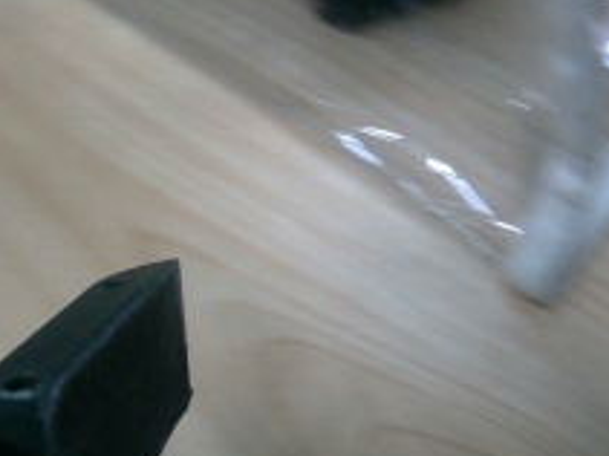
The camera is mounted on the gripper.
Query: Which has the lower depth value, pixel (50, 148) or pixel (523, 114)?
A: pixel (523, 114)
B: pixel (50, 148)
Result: A
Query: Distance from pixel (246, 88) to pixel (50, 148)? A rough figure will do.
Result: 2 inches
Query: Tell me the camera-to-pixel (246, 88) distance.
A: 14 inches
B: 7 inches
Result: B
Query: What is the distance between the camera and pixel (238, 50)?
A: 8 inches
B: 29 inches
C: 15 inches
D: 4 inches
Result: A
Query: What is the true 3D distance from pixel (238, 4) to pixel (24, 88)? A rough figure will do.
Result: 3 inches
